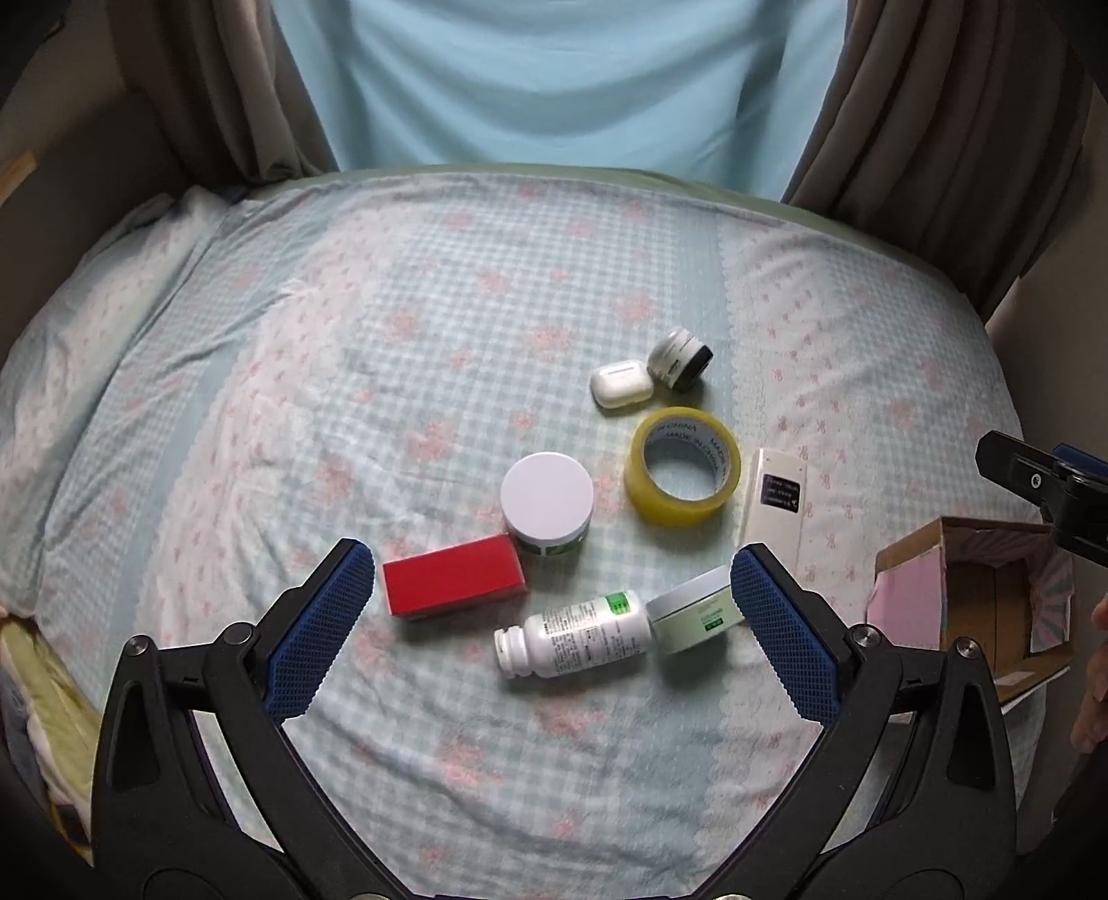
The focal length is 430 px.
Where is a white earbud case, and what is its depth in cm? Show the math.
Pixel: (622, 384)
Endpoints: (591, 394), (650, 376)
Size in the image = sqrt((650 - 591)**2 + (394 - 376)**2) = 62 px
Real size ~ 6.0 cm
Depth = focal length * real size / size in the image = 430 * 6.0 / 62 = 41.6 cm
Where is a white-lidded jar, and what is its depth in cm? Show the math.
Pixel: (548, 502)
Endpoints: (502, 508), (594, 498)
Size in the image = sqrt((594 - 502)**2 + (508 - 498)**2) = 93 px
Real size ~ 6.7 cm
Depth = focal length * real size / size in the image = 430 * 6.7 / 93 = 31.0 cm
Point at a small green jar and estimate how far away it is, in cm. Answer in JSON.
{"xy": [692, 610], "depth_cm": 25.5}
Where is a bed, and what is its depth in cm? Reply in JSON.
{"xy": [345, 333], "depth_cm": 45.3}
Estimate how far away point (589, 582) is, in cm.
32.3
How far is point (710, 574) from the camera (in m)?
0.27
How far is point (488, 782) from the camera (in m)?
0.23
